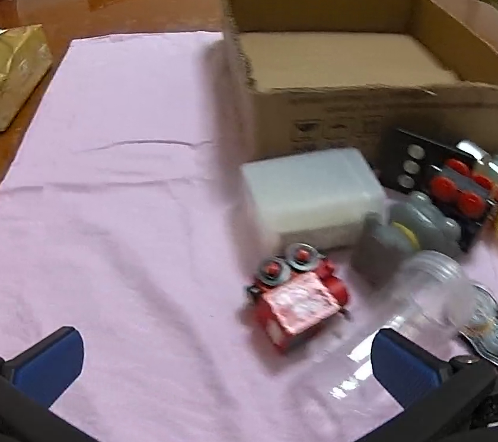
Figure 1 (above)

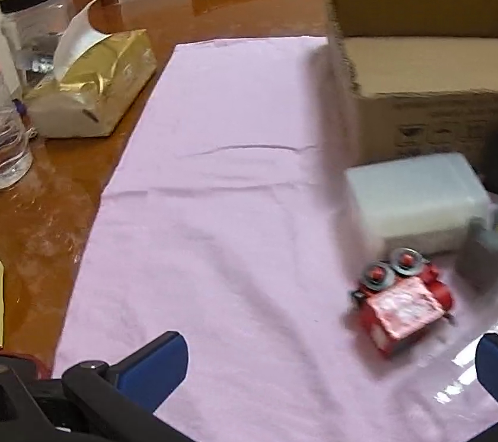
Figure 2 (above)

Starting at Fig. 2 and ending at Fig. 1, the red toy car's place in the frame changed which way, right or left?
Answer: Left.
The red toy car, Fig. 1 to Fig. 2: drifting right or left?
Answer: Right.
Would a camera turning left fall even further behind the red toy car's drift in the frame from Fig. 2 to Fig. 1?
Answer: No.
